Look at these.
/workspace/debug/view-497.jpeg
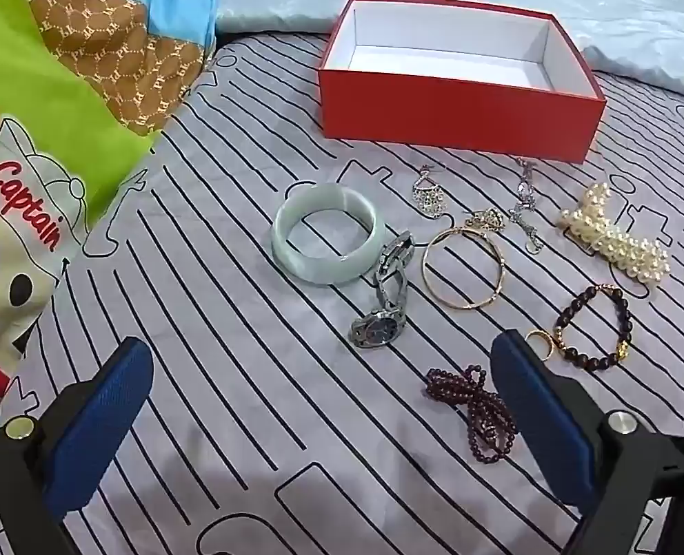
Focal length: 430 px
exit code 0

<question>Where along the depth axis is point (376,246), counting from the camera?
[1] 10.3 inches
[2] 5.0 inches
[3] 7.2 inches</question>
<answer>1</answer>
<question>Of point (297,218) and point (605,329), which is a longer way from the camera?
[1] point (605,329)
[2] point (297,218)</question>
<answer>2</answer>
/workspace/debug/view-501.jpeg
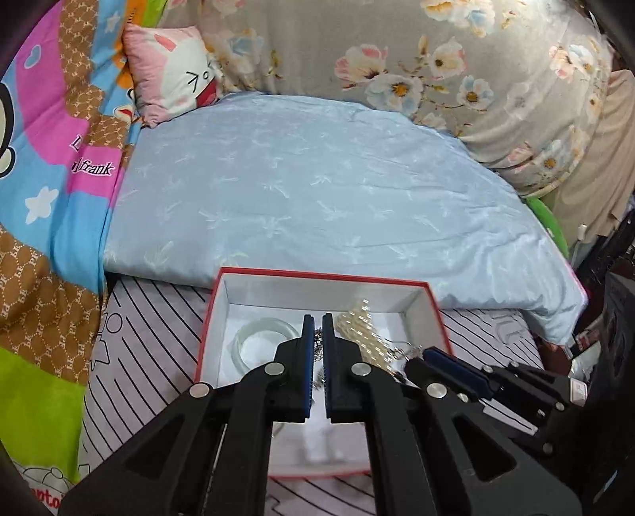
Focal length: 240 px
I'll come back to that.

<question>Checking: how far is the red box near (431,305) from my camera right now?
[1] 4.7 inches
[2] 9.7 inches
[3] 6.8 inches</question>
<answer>2</answer>
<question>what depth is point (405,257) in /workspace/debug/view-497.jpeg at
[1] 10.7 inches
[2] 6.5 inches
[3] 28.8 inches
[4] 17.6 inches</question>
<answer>1</answer>
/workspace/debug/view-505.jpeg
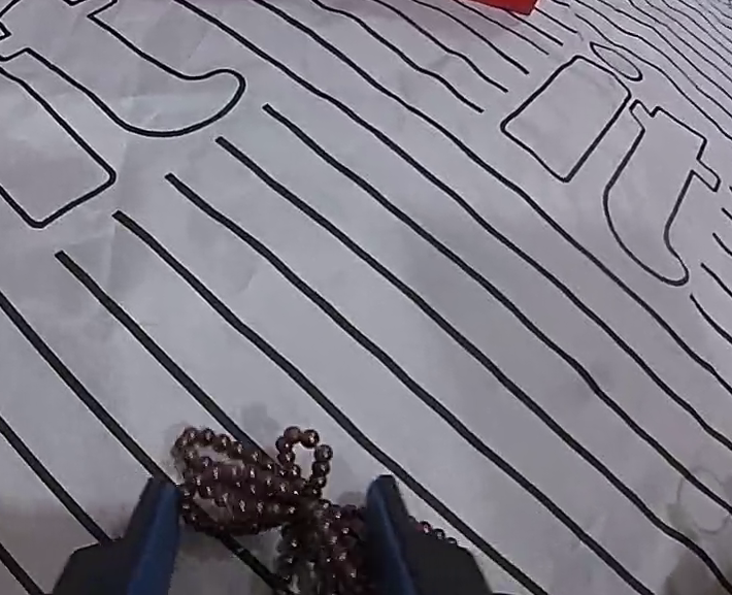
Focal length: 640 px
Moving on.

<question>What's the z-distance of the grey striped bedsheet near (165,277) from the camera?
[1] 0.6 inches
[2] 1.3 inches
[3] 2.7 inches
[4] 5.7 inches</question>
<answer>4</answer>
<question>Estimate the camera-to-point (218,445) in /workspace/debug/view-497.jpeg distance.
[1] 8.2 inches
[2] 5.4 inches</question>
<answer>1</answer>
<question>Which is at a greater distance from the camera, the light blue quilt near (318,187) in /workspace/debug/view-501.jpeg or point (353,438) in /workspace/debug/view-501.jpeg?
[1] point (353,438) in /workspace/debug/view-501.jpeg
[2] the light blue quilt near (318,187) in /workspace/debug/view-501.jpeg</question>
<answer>2</answer>
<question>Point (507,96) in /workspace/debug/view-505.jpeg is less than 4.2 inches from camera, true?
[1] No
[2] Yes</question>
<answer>1</answer>
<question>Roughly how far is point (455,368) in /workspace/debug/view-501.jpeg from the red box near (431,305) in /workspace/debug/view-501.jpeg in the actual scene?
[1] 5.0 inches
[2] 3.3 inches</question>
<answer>1</answer>
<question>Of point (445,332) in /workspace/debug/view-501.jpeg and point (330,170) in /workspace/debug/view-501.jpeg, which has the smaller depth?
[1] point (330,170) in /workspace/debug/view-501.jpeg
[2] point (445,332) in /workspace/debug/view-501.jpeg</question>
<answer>2</answer>
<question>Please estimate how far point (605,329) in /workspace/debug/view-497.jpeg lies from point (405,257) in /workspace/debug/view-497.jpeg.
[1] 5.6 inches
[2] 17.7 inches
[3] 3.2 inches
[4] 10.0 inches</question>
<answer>1</answer>
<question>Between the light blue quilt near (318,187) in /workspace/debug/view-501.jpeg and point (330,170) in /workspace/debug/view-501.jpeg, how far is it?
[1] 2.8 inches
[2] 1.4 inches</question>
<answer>1</answer>
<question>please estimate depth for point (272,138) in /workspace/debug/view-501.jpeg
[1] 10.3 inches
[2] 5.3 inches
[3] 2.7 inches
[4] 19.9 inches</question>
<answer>4</answer>
